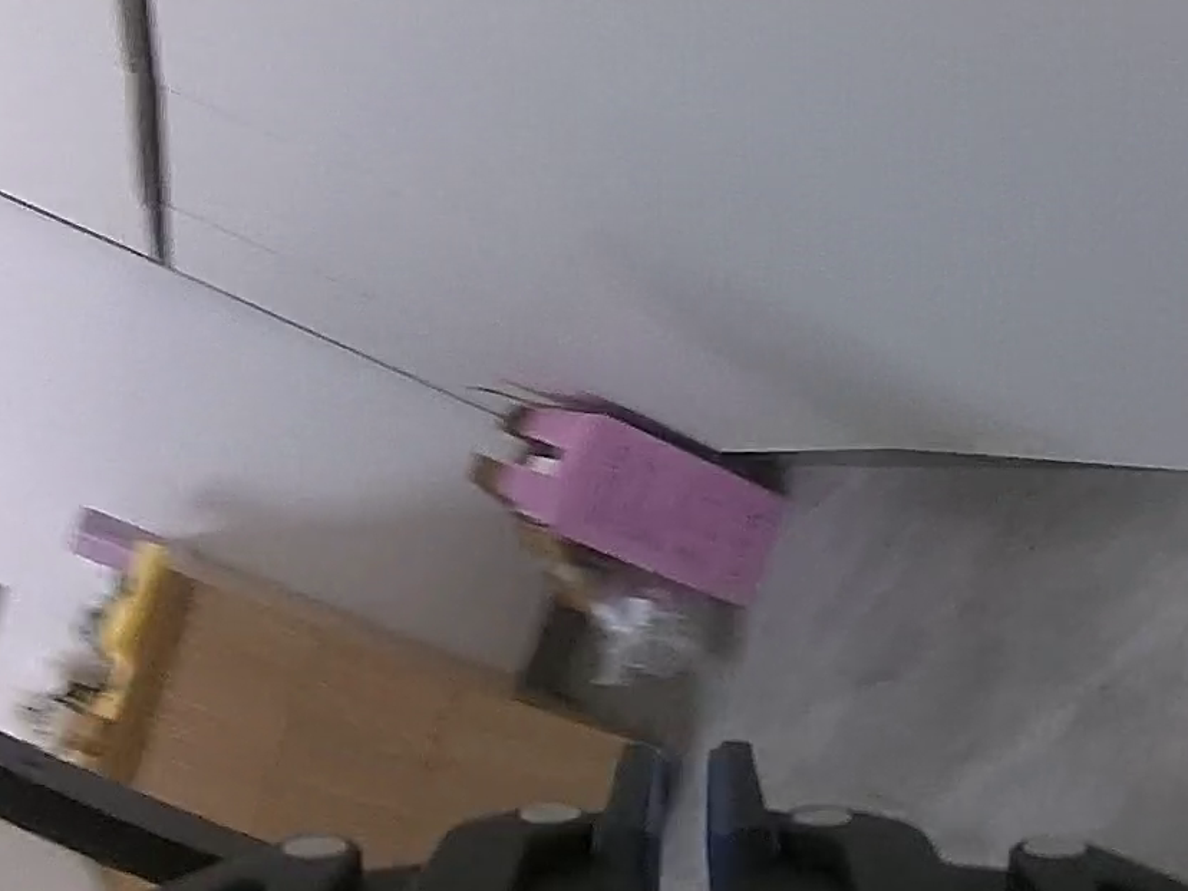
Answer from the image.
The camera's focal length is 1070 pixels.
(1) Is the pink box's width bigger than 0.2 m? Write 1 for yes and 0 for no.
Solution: 0
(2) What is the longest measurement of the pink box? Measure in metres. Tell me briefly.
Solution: Tip to tip, the pink box measures about 0.289 m.
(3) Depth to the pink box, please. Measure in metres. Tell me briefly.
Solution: The pink box is at a depth of 1.137 m.
